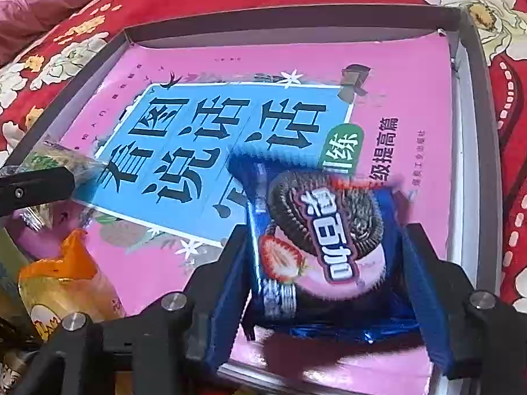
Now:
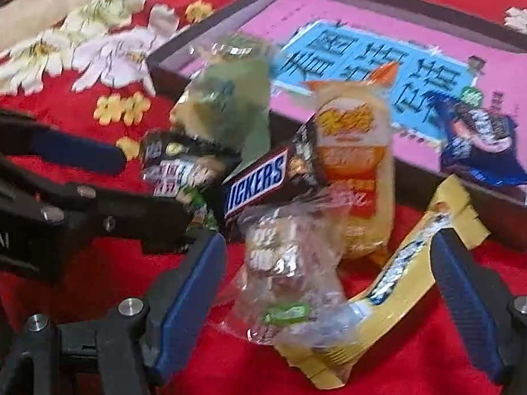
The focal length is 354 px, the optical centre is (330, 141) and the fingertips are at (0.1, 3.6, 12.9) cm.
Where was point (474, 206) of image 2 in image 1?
out of view
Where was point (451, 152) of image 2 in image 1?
[262, 315]
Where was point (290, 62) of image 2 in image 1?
[107, 167]
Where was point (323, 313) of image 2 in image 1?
out of view
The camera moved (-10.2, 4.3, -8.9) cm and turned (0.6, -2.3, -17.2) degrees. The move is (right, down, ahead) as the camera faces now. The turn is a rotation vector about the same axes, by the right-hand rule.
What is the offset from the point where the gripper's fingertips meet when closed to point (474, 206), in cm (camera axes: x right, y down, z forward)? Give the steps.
Match in image 1: out of view, so can't triangulate
Depth ≈ 17.4 cm
Right of the camera ≈ 7.6 cm
Down from the camera ≈ 3.4 cm
From the fingertips = (right, down, depth) - fingertips = (7.6, 3.4, 17.4) - (0.1, 3.6, 12.9) = (7.5, -0.2, 4.5) cm
If I closed now, would that point be between the fingertips? no
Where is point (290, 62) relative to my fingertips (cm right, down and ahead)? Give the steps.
Match in image 1: (107, 167)
Lens distortion: too large to triangulate
Depth ≈ 29.3 cm
Right of the camera ≈ -3.4 cm
Down from the camera ≈ -6.7 cm
From the fingertips = (right, down, depth) - fingertips = (-3.4, -6.7, 29.3) - (0.1, 3.6, 12.9) = (-3.5, -10.3, 16.4) cm
If I closed now, would that point be between the fingertips? no
